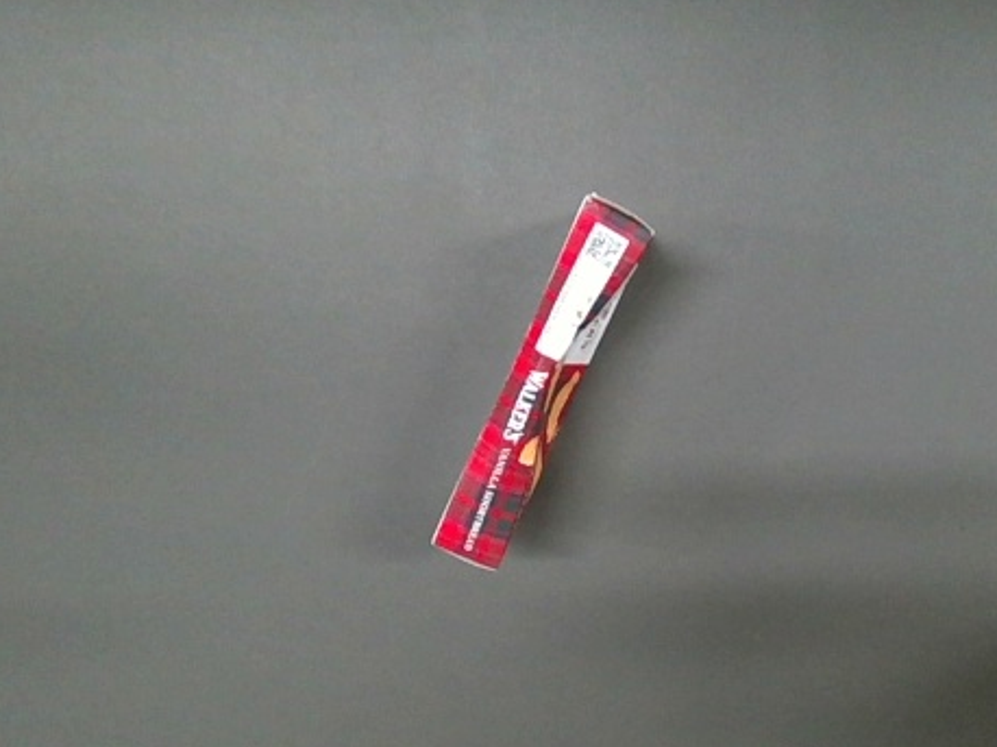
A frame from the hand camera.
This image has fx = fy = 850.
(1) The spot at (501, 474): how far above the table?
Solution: 104 millimeters
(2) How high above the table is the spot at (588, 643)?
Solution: 0 millimeters
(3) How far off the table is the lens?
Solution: 555 millimeters
